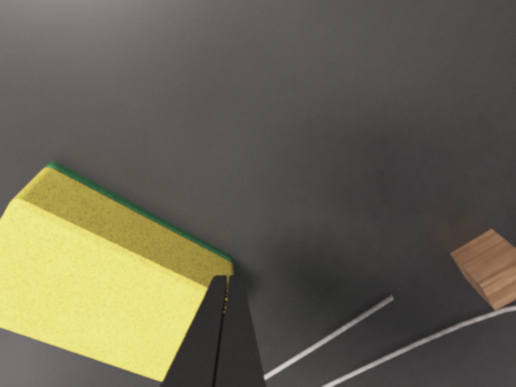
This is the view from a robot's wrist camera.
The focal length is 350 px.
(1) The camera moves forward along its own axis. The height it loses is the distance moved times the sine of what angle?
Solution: About 61°.
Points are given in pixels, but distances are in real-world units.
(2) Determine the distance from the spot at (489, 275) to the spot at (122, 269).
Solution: About 20.4 centimetres.
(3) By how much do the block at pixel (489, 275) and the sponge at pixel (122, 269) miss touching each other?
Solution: About 14.4 centimetres.
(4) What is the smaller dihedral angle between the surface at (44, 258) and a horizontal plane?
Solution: About 0°.
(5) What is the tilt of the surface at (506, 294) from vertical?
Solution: About 90°.
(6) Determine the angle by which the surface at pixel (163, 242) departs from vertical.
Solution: About 0°.
